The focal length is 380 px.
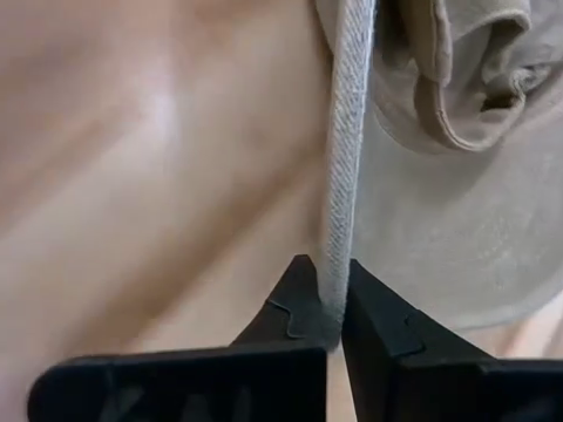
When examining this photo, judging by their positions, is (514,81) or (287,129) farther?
(514,81)

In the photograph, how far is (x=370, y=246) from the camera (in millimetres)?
143

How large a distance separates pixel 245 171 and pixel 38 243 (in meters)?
0.055

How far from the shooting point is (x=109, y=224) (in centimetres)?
9.9

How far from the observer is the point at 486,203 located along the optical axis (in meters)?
0.179

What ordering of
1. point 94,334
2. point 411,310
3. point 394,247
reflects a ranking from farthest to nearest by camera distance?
point 394,247 → point 94,334 → point 411,310

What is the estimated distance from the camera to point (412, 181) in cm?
15.1

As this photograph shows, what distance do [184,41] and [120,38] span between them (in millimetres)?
16

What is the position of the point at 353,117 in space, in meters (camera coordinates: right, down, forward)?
(0.016, -0.021, 0.084)

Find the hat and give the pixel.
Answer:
(483, 201)

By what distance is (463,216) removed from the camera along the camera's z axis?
6.77 inches

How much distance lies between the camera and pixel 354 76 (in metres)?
0.083

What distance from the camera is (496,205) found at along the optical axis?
0.604 ft

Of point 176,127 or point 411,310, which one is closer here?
point 411,310

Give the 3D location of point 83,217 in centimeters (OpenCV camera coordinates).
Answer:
(-4.8, 0.2, 9.6)

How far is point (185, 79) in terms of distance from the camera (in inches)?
4.09

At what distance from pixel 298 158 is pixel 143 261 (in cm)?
5.7

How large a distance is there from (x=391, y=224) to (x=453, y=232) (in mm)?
42
